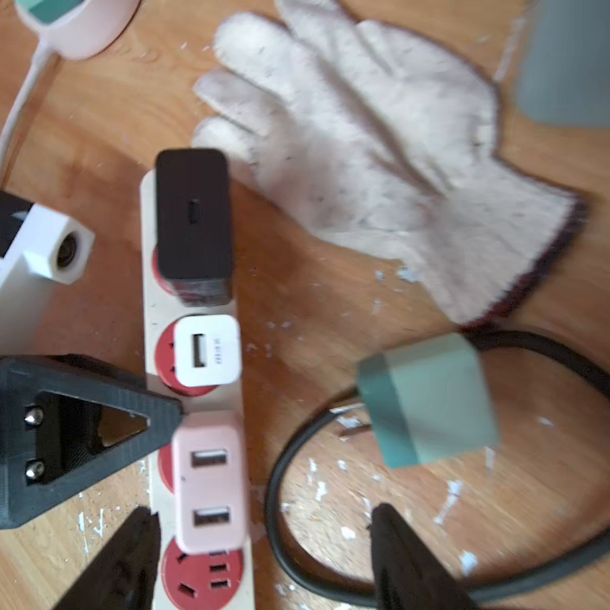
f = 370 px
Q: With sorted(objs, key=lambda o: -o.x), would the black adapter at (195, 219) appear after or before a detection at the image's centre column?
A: After.
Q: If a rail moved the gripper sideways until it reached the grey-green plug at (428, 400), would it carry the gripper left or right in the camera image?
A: Right.
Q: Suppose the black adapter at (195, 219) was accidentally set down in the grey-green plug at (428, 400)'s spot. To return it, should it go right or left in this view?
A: Left.
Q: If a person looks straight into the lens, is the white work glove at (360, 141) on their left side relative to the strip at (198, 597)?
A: Yes.
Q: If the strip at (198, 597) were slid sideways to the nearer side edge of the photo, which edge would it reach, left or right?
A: Left.
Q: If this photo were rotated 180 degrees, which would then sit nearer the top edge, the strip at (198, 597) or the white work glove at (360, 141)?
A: The strip.
